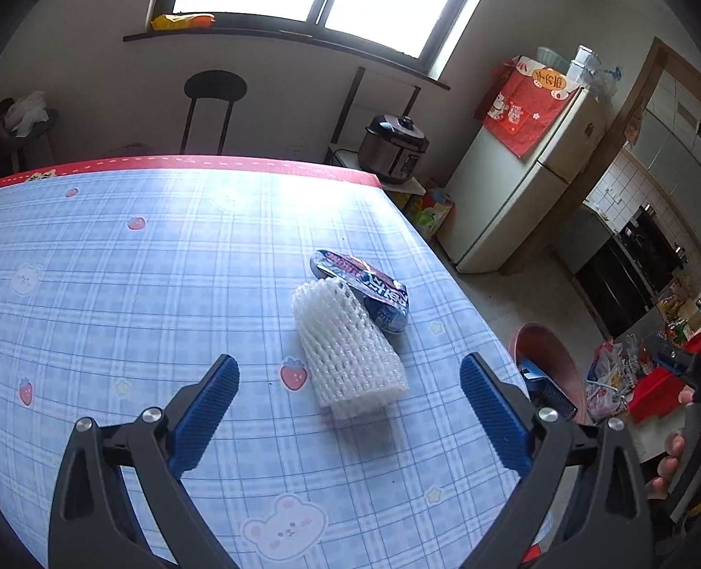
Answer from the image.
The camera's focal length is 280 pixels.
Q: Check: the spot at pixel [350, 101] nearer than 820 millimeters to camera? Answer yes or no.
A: No
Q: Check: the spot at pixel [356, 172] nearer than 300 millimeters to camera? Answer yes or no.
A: No
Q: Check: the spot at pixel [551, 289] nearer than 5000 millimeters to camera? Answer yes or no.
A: Yes
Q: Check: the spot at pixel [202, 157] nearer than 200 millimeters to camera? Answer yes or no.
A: No
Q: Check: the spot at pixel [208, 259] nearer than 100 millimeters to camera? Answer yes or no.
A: No
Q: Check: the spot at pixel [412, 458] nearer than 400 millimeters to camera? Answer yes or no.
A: Yes
